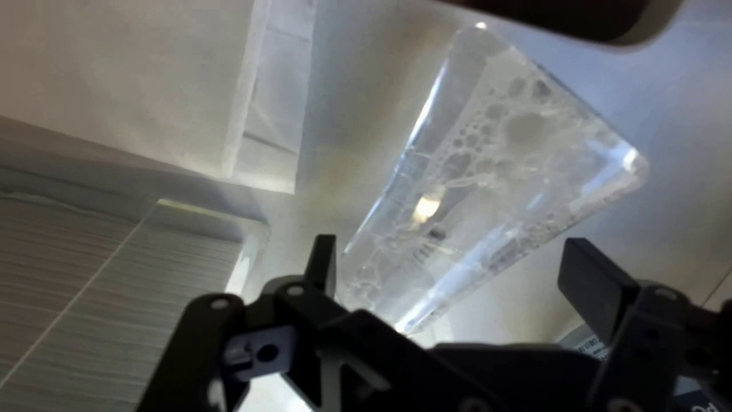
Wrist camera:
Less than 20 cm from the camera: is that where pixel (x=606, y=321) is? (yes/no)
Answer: yes
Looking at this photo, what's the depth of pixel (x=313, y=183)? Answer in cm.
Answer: From the viewpoint of this photo, pixel (x=313, y=183) is 18.6 cm away.
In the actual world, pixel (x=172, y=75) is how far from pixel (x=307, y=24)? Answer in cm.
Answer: As the crow flies, pixel (x=172, y=75) to pixel (x=307, y=24) is 5.1 cm.
